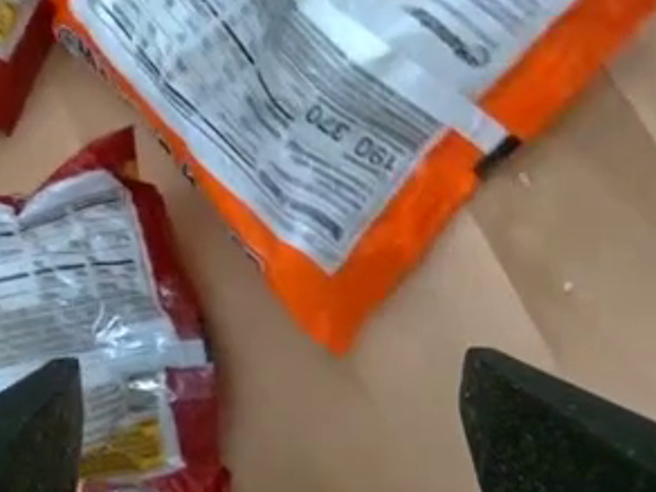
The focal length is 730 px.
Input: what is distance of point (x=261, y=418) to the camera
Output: 20.3cm
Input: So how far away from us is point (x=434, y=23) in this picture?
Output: 18.8cm
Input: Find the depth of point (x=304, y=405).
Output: 20.2cm
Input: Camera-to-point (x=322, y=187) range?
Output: 18.5cm
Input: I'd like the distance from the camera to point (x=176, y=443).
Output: 18.7cm
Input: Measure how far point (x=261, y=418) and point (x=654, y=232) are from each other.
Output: 11.3cm
